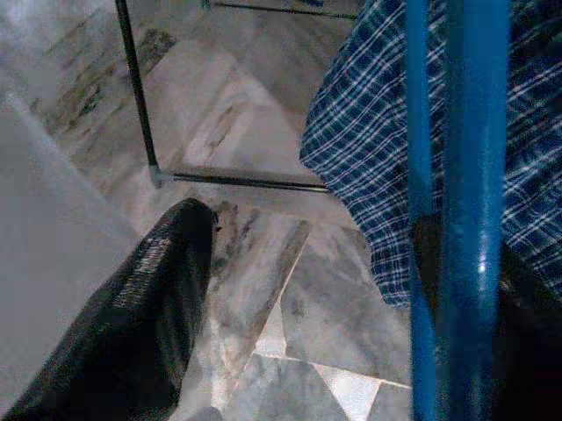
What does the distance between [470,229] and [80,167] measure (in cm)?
95.4

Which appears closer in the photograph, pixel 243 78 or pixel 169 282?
pixel 169 282

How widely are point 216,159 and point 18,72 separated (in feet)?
2.023

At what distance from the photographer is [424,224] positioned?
3.92 inches

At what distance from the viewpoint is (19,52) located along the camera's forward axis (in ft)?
3.276

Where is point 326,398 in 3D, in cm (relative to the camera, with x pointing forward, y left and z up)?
(66.4, -8.3, -36.6)

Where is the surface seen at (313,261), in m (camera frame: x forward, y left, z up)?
(0.785, -0.070, -0.127)

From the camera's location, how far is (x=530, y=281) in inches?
2.47

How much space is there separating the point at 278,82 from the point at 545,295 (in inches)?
40.02

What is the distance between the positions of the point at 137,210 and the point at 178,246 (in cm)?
80.6

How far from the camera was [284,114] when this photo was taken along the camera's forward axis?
95.9 centimetres

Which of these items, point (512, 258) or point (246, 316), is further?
point (246, 316)

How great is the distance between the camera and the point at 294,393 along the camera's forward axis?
0.666 meters

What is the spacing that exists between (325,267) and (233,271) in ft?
0.661

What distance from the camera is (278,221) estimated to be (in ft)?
2.696

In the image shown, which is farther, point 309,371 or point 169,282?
point 309,371

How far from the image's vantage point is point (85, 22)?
3.510 feet

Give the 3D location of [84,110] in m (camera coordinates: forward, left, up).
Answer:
(0.926, 0.518, 0.246)

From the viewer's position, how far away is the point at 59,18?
42.06 inches

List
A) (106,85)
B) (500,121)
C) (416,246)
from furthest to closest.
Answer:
1. (106,85)
2. (416,246)
3. (500,121)

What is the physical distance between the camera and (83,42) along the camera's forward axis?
3.388ft

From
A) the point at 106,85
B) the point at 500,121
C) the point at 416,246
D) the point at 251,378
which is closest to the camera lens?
the point at 500,121

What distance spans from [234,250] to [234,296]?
3.95 inches
